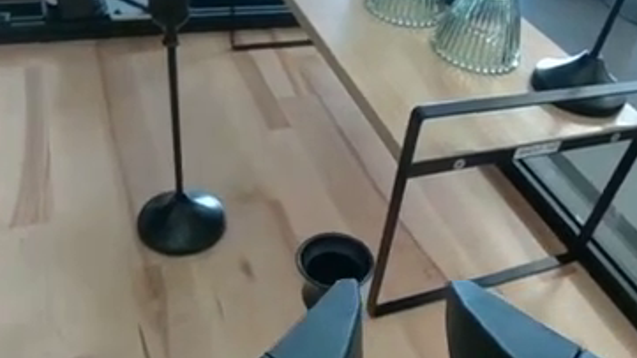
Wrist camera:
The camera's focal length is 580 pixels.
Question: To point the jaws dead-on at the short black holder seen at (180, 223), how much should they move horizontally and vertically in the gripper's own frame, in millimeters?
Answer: 151 to the left, 108 down

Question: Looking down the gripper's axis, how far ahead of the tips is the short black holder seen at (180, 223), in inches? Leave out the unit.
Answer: 12.6

